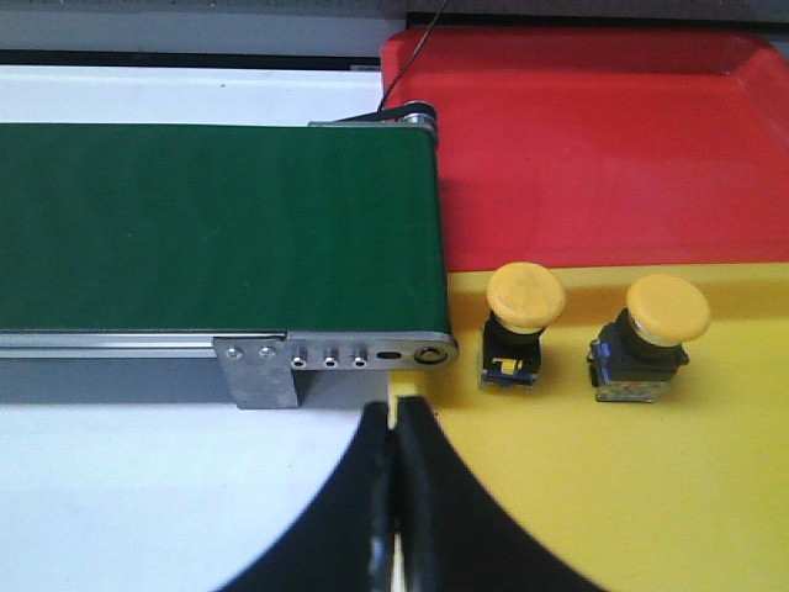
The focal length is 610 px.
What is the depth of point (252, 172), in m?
0.344
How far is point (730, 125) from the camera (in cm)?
48.8
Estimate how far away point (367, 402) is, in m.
0.337
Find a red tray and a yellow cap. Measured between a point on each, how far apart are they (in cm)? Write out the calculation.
Red tray: at (600, 147), depth ~ 46.9 cm
Yellow cap: at (527, 299), depth ~ 28.5 cm
Difference in the image plane ~ 14.8 cm
Depth difference = 46.9 - 28.5 = 18.4 cm
Distance = sqrt(difference in the image plane**2 + depth difference**2) = sqrt(14.8**2 + 18.4**2) = 23.6 cm
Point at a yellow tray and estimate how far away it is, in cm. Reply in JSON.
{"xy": [661, 496], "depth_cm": 30.4}
